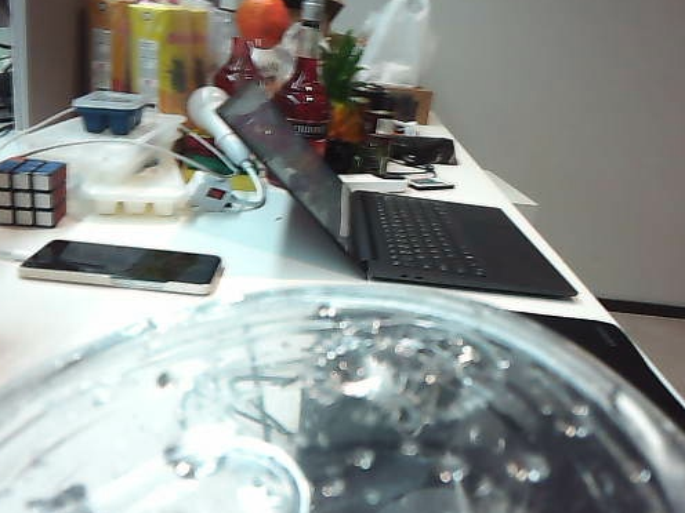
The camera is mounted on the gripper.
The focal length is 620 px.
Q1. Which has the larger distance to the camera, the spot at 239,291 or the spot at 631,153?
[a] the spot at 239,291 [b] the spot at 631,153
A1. b

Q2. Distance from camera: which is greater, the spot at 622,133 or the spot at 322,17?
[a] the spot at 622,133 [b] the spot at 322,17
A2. a

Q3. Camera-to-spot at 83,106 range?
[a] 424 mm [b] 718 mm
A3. b

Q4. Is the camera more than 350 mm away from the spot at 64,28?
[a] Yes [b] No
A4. a

